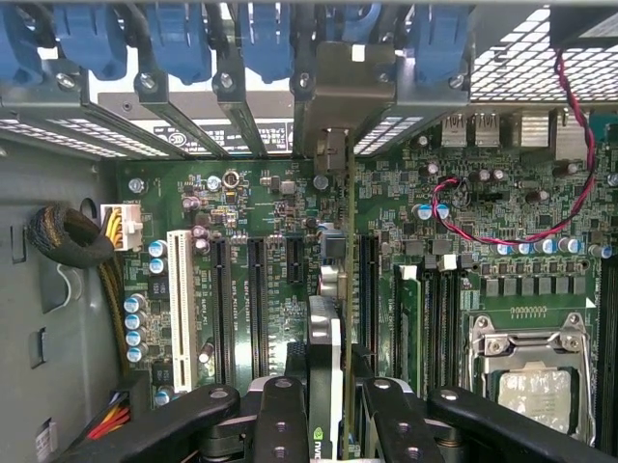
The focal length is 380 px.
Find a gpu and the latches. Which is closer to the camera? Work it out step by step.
Gpu: at (324, 370), depth: about 12.7 cm
Latches: at (182, 40), depth: about 8.5 cm
Comparison: 8.5 < 12.7
Closer: latches
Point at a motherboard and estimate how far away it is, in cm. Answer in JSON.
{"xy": [260, 192], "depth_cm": 21.0}
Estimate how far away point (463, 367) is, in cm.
22.0
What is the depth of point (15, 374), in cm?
13.9
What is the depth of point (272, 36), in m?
0.09
